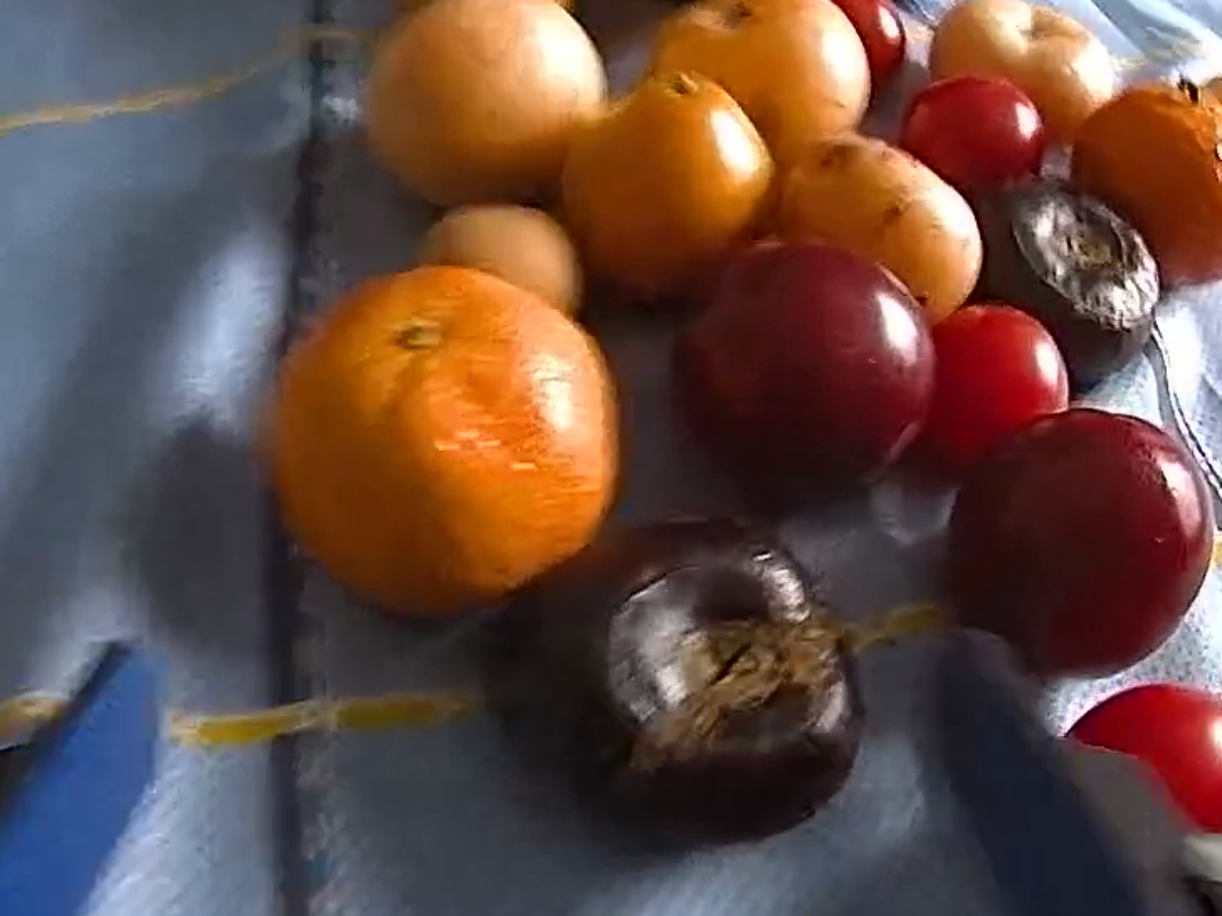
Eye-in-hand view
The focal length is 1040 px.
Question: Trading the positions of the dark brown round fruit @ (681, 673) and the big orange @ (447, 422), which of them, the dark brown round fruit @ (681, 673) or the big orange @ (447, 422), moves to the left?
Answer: the dark brown round fruit

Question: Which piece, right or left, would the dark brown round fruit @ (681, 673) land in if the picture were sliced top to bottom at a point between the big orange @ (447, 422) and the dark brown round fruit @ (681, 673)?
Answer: right

